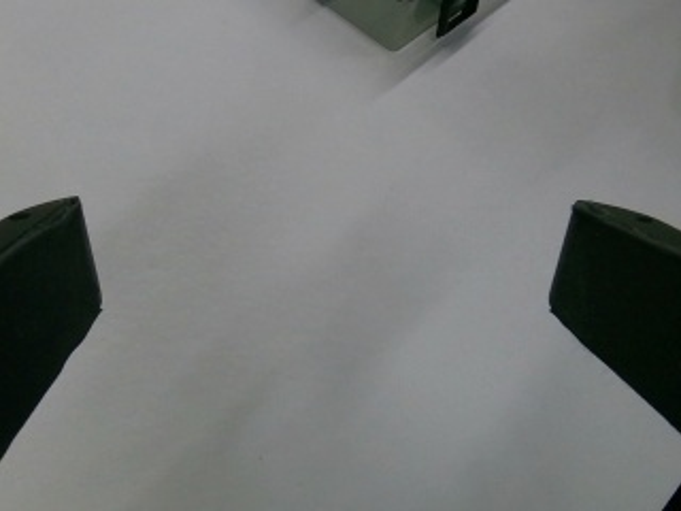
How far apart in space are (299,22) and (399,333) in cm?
17.6

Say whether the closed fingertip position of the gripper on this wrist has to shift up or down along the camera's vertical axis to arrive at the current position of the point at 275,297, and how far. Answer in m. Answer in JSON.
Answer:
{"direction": "down", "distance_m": 0.021}

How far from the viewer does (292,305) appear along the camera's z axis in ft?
0.599

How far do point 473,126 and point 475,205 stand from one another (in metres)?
0.043

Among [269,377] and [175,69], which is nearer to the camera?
[269,377]

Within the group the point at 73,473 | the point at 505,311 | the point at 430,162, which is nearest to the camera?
the point at 73,473

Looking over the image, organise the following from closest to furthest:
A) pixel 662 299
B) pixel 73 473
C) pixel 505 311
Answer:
pixel 662 299 < pixel 73 473 < pixel 505 311

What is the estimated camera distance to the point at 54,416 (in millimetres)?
158

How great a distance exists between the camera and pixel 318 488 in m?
0.156

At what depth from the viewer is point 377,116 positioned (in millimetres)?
225

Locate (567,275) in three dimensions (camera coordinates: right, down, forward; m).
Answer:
(0.041, 0.004, 0.089)

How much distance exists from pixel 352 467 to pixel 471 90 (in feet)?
0.597

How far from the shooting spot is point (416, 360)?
0.582ft

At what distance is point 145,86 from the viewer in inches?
8.84

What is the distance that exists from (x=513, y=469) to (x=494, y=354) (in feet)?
0.130

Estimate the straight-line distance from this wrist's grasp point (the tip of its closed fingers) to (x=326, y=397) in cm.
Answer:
8.3

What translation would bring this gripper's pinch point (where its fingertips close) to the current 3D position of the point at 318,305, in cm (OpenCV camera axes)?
(-0.4, 2.4, 7.6)

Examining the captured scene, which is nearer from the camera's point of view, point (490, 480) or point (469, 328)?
point (490, 480)

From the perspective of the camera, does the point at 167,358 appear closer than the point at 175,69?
Yes

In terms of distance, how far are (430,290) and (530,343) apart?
0.042 m

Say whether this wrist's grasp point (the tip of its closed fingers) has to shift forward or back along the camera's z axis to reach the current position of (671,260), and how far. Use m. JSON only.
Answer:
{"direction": "back", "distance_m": 0.037}

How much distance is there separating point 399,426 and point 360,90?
15.7cm

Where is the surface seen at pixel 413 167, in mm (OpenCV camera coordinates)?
(33, -40, 213)

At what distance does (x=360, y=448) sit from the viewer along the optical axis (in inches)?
6.41

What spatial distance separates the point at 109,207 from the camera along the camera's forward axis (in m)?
0.195

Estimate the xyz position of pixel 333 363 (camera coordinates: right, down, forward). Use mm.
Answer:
(-3, 40, 174)

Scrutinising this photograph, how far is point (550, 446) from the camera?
0.553 feet
